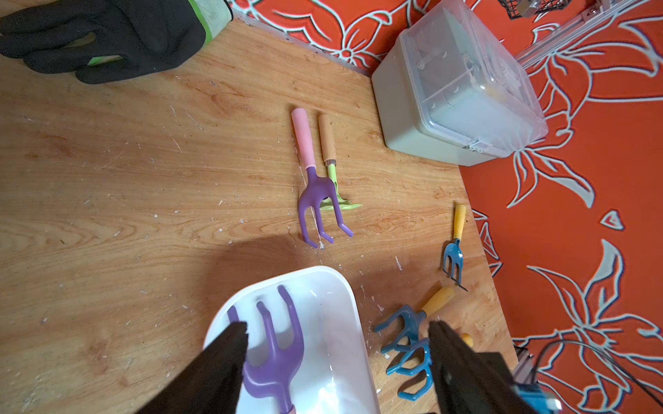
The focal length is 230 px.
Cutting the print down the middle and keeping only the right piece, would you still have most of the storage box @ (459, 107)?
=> Yes
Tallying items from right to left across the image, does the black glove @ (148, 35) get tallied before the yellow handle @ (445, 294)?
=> No
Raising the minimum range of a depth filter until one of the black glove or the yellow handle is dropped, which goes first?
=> The black glove
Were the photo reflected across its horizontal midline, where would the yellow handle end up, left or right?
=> Right
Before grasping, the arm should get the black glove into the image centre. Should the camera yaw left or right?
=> Left
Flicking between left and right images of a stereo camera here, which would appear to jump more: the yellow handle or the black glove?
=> The black glove
